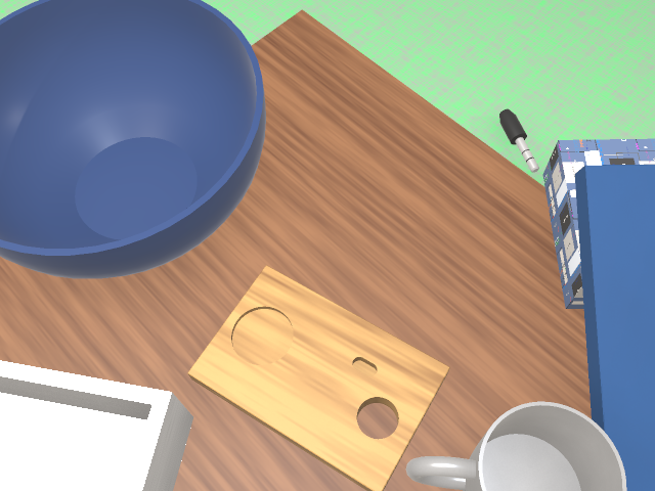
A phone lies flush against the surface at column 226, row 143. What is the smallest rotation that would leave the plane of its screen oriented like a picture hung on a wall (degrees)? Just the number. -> 48
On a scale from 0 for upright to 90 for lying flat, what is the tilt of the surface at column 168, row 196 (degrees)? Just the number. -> 90
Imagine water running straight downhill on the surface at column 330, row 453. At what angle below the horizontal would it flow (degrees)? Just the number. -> 0
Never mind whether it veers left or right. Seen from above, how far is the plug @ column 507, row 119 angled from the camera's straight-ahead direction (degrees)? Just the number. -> 13
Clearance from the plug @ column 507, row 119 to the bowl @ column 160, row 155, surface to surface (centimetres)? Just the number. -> 18.6
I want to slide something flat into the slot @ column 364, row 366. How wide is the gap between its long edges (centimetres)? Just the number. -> 0.9
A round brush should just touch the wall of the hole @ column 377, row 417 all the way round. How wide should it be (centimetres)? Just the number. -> 2.5
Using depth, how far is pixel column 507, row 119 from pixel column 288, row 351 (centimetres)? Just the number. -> 24.4
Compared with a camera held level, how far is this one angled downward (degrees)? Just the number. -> 62
